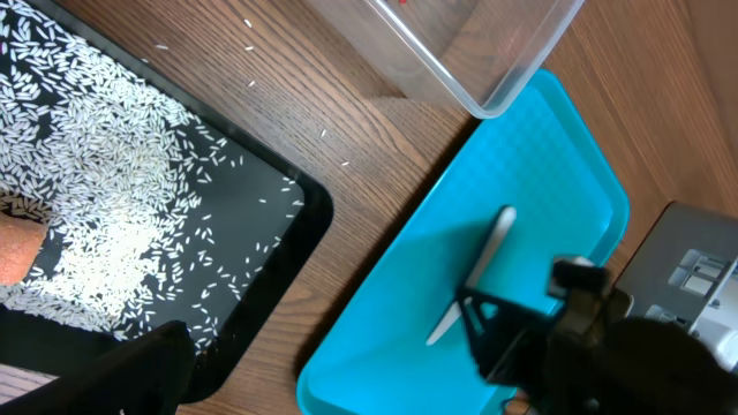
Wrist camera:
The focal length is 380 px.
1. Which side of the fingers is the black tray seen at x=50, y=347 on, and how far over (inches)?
8.0 inches to the left
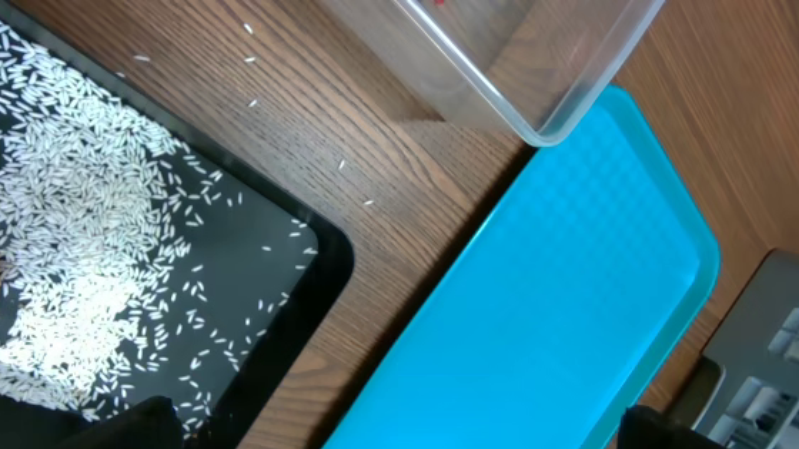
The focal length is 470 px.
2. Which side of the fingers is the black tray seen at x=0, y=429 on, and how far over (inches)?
8.0 inches to the left
